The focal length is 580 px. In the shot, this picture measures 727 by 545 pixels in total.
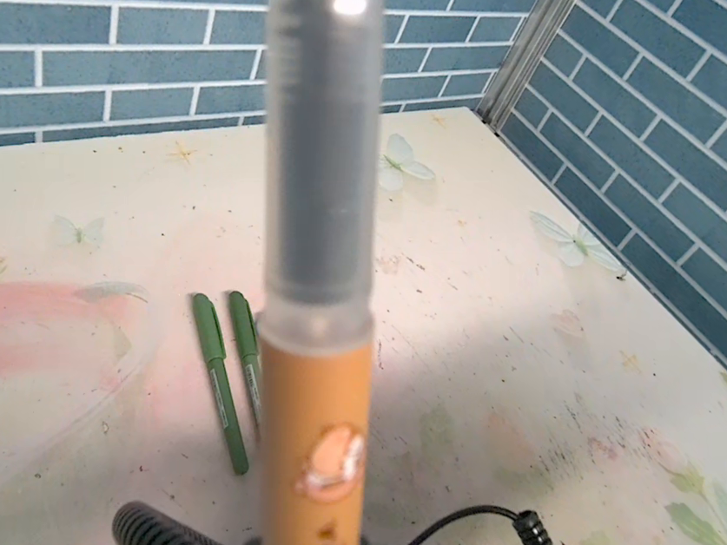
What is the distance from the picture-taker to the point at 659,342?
66.4 centimetres

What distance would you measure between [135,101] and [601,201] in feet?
2.00

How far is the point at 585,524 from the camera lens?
1.585ft

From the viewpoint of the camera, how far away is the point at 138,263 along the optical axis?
0.47 meters

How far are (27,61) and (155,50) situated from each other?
0.11 meters

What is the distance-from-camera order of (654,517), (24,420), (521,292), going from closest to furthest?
(24,420), (654,517), (521,292)

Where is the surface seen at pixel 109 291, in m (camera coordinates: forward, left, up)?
(0.446, 0.202, -0.014)

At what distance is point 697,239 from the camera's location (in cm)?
73.8

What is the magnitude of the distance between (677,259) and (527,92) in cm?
29.0

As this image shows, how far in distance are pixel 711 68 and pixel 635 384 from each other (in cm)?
34.7

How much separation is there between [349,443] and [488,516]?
425 millimetres

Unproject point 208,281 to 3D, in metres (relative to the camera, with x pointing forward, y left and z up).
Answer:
(0.486, 0.134, -0.008)

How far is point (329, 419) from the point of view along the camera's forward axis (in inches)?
2.42

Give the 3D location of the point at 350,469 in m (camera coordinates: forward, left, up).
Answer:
(0.065, 0.002, -0.020)

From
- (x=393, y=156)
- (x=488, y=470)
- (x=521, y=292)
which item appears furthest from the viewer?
(x=393, y=156)

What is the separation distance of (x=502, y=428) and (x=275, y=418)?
47.6cm

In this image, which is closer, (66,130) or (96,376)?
(96,376)

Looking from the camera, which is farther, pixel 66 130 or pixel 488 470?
pixel 66 130

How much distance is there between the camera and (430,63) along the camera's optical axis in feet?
2.50

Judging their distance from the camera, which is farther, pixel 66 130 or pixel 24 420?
pixel 66 130

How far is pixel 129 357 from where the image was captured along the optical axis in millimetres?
418

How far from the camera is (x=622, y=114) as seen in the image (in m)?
0.77

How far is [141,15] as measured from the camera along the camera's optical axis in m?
0.49
